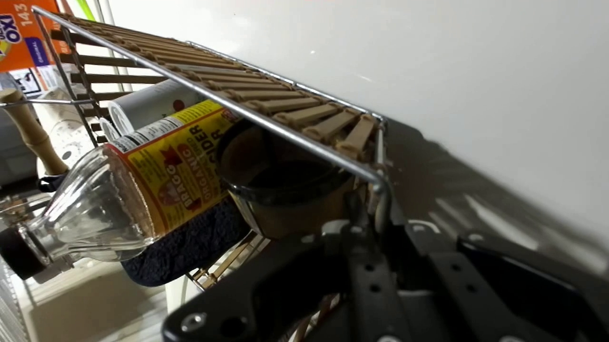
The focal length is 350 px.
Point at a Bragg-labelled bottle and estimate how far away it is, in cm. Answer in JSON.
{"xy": [140, 184], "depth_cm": 20.6}
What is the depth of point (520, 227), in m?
0.21
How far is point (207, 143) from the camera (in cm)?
23.4
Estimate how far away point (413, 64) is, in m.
0.21
